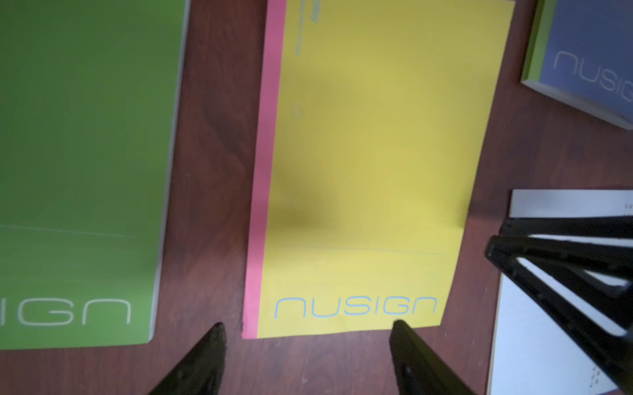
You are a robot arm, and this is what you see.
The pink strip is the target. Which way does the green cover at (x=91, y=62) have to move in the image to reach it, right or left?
Right
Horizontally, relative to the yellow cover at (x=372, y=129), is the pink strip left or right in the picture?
Left
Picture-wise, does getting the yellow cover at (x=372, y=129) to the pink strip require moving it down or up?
Up
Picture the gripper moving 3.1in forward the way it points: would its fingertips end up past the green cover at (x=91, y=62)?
Yes
